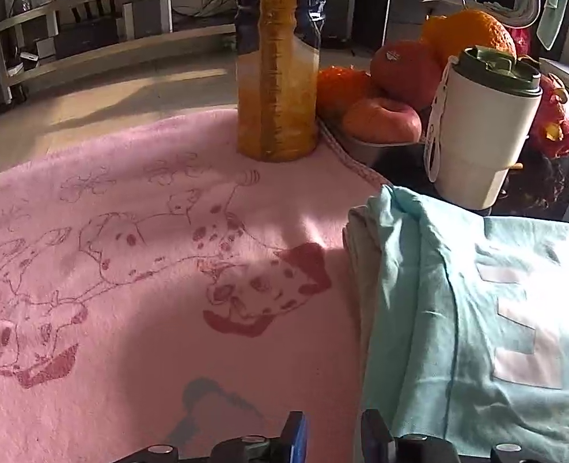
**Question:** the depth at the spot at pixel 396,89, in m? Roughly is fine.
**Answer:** 0.45 m from the camera.

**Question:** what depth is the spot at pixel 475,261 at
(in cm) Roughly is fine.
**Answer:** That's 25 cm.

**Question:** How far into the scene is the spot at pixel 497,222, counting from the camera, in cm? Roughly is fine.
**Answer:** The depth is 30 cm.

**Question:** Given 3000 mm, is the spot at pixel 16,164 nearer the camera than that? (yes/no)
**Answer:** Yes.

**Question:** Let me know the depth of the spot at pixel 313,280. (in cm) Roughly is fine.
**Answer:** It's 32 cm away.

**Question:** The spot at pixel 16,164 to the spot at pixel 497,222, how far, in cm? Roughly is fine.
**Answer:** They're about 163 cm apart.

